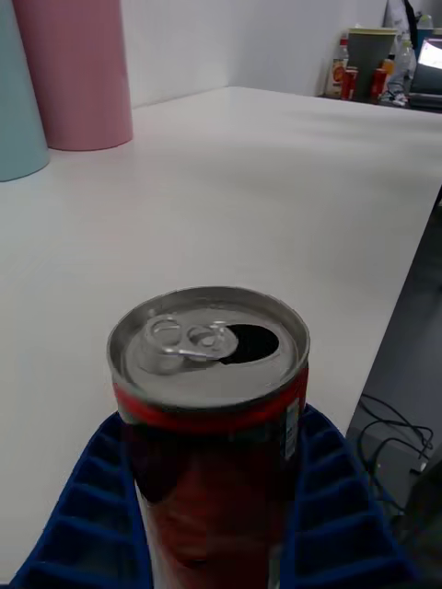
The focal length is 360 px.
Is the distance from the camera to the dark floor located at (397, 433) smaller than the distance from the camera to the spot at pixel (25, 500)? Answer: no
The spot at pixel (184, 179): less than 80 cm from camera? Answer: yes
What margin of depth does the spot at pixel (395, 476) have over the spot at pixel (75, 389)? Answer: approx. 69.9 cm
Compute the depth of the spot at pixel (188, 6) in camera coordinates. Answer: approx. 78.8 cm
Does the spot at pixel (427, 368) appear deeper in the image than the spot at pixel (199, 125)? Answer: yes
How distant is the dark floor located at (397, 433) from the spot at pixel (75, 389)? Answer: approx. 105.0 cm
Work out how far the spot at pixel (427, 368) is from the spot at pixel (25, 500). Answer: approx. 132.2 cm
